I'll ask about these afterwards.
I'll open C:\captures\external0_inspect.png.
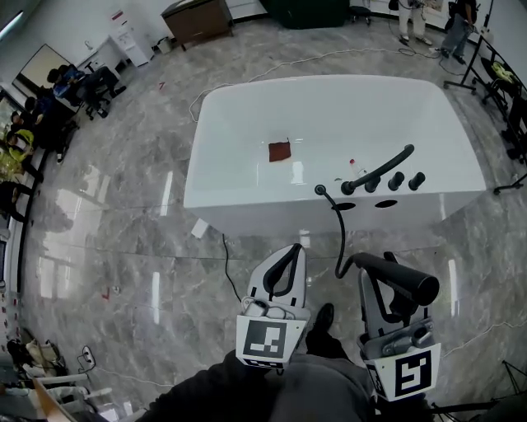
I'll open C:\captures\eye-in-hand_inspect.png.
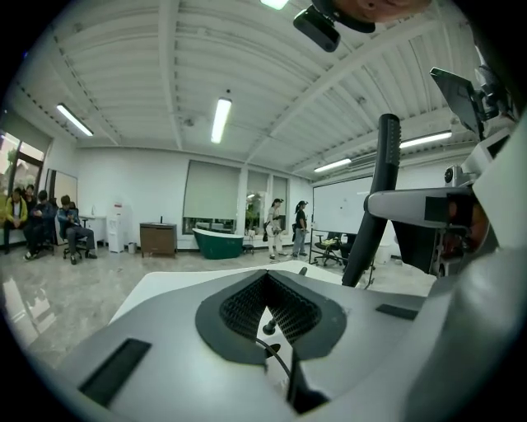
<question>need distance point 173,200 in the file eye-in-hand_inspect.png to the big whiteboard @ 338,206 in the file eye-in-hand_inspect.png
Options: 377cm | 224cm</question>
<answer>377cm</answer>
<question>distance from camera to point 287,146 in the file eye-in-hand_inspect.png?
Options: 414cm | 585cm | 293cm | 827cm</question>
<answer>293cm</answer>
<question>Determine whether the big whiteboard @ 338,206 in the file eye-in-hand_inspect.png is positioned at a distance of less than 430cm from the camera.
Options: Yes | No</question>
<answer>Yes</answer>
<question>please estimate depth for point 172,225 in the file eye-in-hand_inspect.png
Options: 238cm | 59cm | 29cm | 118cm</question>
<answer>238cm</answer>
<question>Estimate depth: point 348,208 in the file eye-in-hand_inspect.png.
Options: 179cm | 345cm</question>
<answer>179cm</answer>
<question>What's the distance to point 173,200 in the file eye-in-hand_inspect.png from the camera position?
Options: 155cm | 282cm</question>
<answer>282cm</answer>
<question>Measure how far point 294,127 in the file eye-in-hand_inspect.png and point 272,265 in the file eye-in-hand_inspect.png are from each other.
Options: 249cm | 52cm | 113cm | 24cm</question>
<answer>249cm</answer>
